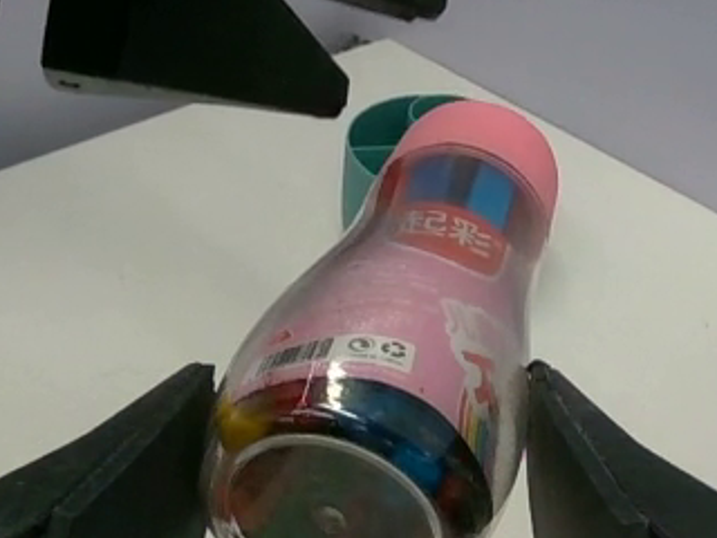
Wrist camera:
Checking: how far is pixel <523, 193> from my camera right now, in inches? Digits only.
8
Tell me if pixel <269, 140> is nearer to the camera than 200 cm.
yes
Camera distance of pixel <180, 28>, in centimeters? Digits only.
23
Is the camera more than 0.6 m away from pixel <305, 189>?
yes
